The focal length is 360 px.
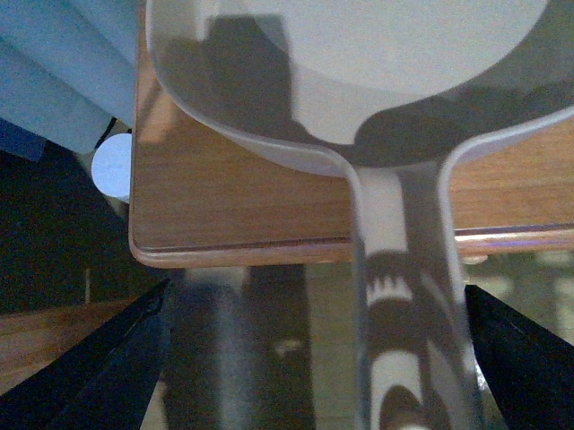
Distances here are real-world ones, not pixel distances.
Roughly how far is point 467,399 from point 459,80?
0.154 meters

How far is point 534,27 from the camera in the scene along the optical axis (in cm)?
17.8

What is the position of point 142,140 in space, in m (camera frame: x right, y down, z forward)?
(-0.085, -0.047, 0.211)

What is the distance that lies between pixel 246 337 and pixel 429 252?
0.617 m

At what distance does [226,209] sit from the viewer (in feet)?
0.639

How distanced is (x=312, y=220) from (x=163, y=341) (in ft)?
0.357

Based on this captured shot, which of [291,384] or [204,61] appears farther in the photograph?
[291,384]

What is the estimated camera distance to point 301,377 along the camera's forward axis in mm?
633

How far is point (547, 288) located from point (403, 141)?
1.879ft

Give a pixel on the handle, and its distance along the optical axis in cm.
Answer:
(409, 296), 9.4 cm

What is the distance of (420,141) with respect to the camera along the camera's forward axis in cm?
17.7

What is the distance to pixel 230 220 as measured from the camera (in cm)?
19.3

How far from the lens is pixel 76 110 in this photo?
629mm

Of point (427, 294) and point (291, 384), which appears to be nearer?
point (427, 294)

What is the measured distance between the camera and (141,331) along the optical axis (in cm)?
8.0

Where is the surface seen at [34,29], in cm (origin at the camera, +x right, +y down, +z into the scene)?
(-27.7, -21.0, 39.0)

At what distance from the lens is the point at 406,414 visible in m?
0.086

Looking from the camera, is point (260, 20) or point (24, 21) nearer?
point (260, 20)
